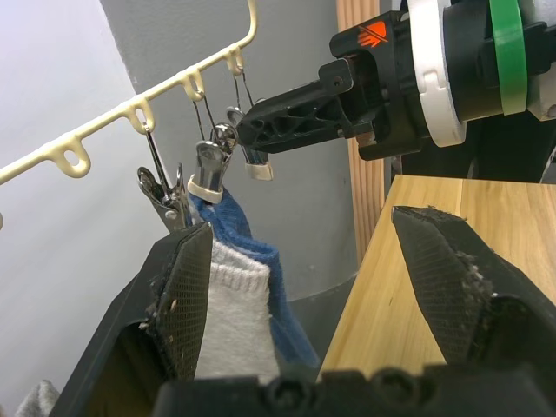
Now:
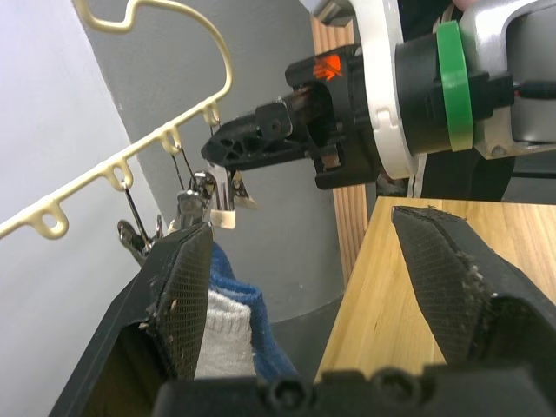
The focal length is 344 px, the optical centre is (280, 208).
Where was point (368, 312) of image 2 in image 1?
[383, 287]
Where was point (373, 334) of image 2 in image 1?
[387, 309]
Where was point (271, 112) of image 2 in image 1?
moved
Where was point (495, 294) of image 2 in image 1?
on the gripper
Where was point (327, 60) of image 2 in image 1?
moved
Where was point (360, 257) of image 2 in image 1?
[376, 234]
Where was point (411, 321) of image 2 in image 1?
hidden
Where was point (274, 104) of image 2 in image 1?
moved
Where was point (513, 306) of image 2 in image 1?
on the gripper
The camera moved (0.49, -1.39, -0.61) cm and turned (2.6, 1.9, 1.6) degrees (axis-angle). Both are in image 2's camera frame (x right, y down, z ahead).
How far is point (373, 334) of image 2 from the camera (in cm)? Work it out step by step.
Match in image 1: (387, 309)
Lens distortion: small
Corrected for the turn = (387, 309) rotated by (-2.6, -1.9, -1.6) degrees = (379, 322)
Parallax in y = 322 - 334 = -12 px
Pixels from centre = 322 - 208 = 114 px
Depth = (focal length × move down - pixels from centre × move ahead) / parallax = (344 × (-1.39) - 114 × (-0.61)) / (-12) = (-478.16 - (-69.54)) / (-12) = -408.62 / (-12) = 34.1 cm
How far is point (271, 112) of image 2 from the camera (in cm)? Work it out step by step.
Match in image 1: it moved, so can't triangulate
Depth by eye ≈ 14.6 cm
